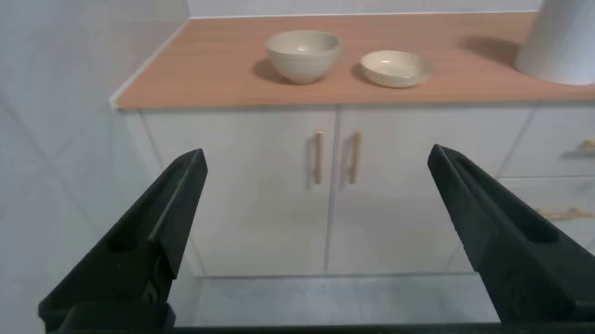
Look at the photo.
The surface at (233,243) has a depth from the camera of 33.9 in.
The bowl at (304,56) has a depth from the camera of 20.2 in.
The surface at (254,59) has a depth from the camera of 26.2 in.
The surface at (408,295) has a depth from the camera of 39.9 in.
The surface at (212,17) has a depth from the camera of 38.1 in.
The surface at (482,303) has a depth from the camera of 39.1 in.
